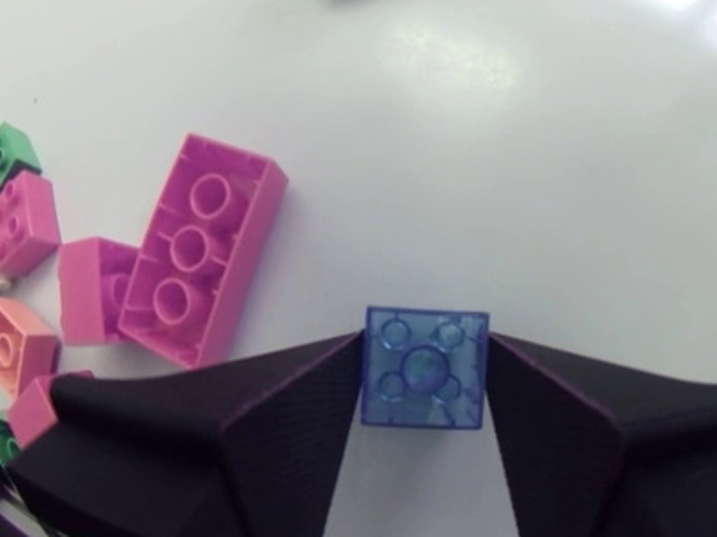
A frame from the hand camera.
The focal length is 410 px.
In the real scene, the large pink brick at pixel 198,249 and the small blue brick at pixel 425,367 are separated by 7 centimeters, point to point.
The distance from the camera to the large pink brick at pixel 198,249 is 12 centimeters.
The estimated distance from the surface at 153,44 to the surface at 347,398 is 16 centimeters.
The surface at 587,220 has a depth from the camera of 12 centimeters.
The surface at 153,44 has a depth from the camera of 15 centimeters.
